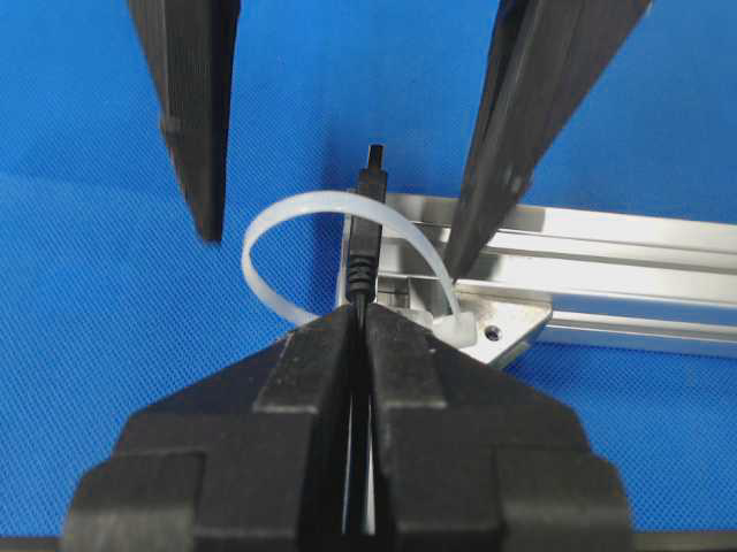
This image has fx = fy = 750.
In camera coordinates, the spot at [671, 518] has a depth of 0.197 meters.
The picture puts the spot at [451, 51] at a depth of 0.290 meters.
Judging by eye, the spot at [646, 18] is 0.311 meters from the camera.
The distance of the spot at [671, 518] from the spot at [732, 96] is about 0.174 meters.
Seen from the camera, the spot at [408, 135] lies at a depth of 0.264 meters.
